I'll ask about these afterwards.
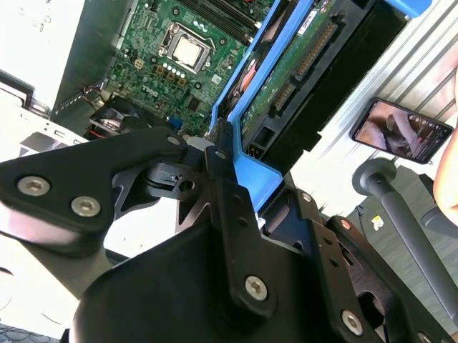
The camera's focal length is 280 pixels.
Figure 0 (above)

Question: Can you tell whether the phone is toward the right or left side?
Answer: Right.

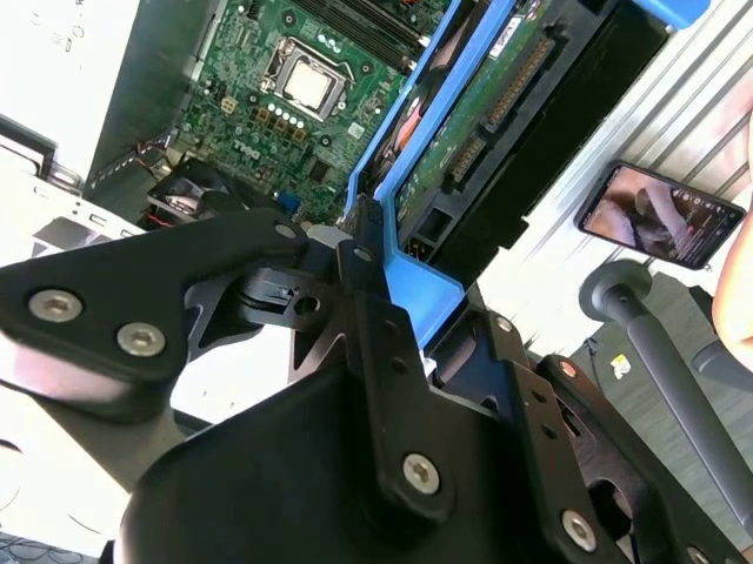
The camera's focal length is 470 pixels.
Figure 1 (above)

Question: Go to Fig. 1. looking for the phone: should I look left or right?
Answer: Right.

